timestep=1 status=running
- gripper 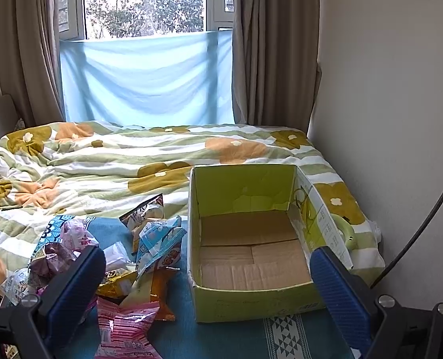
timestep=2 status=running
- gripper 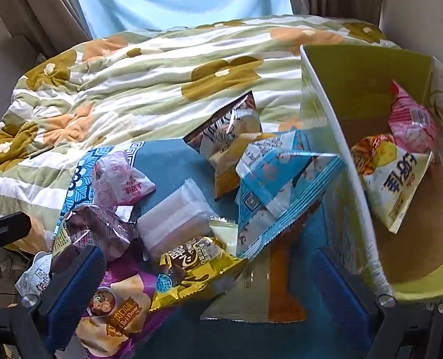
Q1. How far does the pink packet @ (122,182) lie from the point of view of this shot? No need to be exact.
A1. 30 centimeters

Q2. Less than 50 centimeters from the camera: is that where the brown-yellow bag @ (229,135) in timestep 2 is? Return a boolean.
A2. true

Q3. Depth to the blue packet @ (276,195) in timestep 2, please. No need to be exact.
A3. 18 centimeters

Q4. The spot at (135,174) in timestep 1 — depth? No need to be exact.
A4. 104 centimeters

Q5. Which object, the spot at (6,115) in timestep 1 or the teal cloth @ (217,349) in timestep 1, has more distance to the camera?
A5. the spot at (6,115) in timestep 1

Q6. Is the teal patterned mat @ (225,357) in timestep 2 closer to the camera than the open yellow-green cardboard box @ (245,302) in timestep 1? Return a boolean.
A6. true

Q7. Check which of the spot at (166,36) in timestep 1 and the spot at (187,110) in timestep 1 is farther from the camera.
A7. the spot at (187,110) in timestep 1

